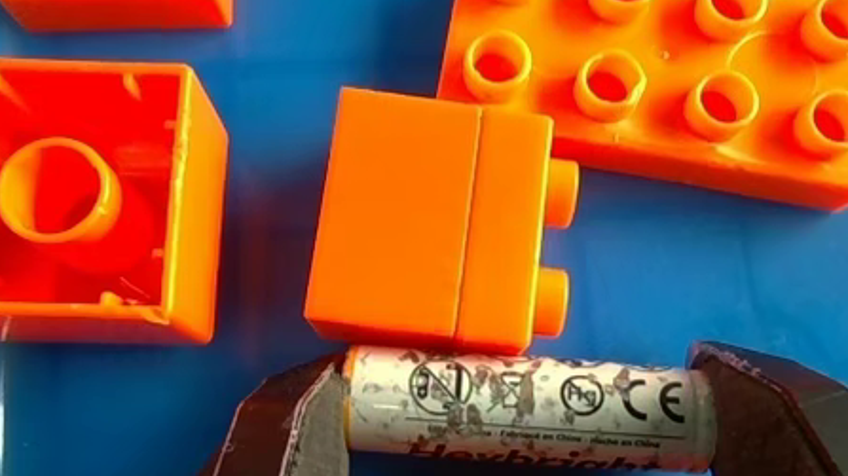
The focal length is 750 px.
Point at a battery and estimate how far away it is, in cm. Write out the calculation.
Position in the image: (526, 410)
Opposite edges: (346, 398), (712, 420)
Apparent size = √((712 − 346)² + (420 − 398)²) = 367 px
Actual size ≈ 4.7 cm
Distance = focal length × actual size / apparent size = 750 × 4.7 / 367 = 9.6 cm
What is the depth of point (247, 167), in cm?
11.2
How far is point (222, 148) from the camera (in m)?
0.109
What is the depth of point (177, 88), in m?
0.094
